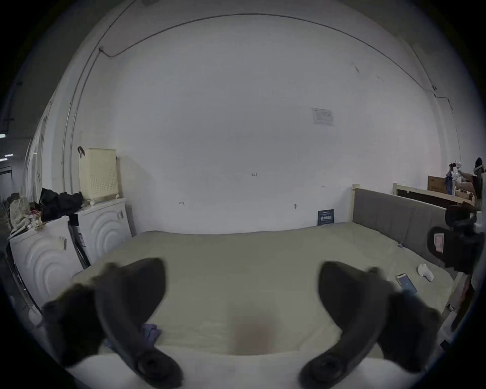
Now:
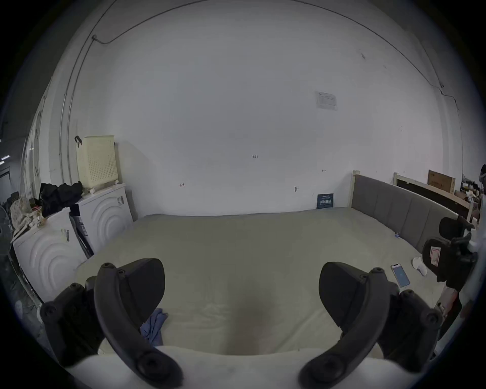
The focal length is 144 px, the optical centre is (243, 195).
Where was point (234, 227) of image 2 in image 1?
[234, 245]
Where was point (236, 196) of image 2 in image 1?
[235, 214]
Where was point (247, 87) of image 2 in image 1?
[246, 106]
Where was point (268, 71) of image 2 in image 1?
[266, 90]
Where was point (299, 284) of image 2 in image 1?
[301, 301]
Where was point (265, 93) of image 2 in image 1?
[264, 111]
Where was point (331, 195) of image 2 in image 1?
[331, 211]
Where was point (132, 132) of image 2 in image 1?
[134, 147]
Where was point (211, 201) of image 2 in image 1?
[211, 219]
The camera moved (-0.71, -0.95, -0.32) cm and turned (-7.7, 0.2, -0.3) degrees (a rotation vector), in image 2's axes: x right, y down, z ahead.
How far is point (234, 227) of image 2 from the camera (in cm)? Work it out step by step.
In image 1: (234, 245)
Lens distortion: small
With the camera's turn undone = (234, 245) rotated by (7.7, -0.2, 0.3) degrees = (234, 224)
Disparity in y = 224 - 227 = -3 px, too small to triangulate
Depth by eye ≈ 95.9 cm
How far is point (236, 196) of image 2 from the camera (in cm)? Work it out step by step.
In image 1: (235, 214)
Lens distortion: small
With the camera's turn undone = (235, 214) rotated by (7.7, -0.2, 0.3) degrees = (235, 194)
Disparity in y = 194 - 196 = -2 px, too small to triangulate
Depth by eye ≈ 119.1 cm
